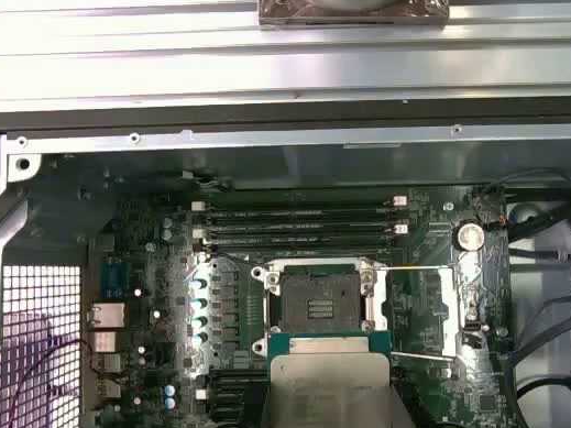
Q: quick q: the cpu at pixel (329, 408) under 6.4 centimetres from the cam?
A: No.
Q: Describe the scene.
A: A green circuit board sits inside an open metal computer case, with a square socket near its middle and long dark memory slots above it. A metal-topped processor with a green edge is at the bottom of the view, just below the socket. Dark cables run along the right side, and a perforated metal panel is at the lower left.
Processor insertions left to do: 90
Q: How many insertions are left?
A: There are 90 processor insertions left to do.
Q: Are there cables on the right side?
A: Yes, dark cables run along the right side of the case.
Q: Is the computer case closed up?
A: No, the case is open and the board inside is visible.
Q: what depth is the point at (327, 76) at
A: The camera is separated from the point at (327, 76) by 36.8 centimetres.
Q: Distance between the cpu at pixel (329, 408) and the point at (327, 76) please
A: A straight line from the cpu at pixel (329, 408) to the point at (327, 76) would be 28.4 centimetres long.
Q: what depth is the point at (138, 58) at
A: Looking through the camera, the point at (138, 58) is about 38.0 centimetres away.
